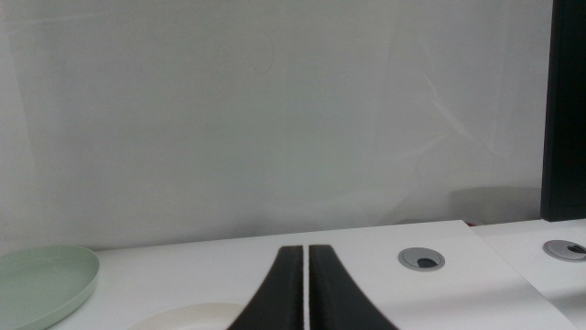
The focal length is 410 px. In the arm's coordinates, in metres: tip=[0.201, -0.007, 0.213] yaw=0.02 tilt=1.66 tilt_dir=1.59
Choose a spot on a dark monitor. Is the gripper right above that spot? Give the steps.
Dark monitor: pixel (564, 149)
Where the gripper would land: below the picture
Offset right in the picture ≈ 0.261 m
Offset up in the picture ≈ 0.301 m
Picture right, in the arm's axes = (cos(yaw), sin(yaw)) = (cos(0.02), sin(0.02)) = (1.000, 0.020)
Picture up, in the arm's axes = (-sin(yaw), cos(yaw)) = (-0.020, 1.000)
Move = offset right × picture right + offset up × picture up = 0.261 × (1.000, 0.020) + 0.301 × (-0.020, 1.000) = (0.255, 0.306) m
Goal = tip + move = (0.201, -0.007) + (0.255, 0.306) = (0.456, 0.299) m
Length of the move = √(0.255² + 0.306²) = 0.398 m
Lined up (within 0.02 m)? 0.398 ≥ 0.02, so no
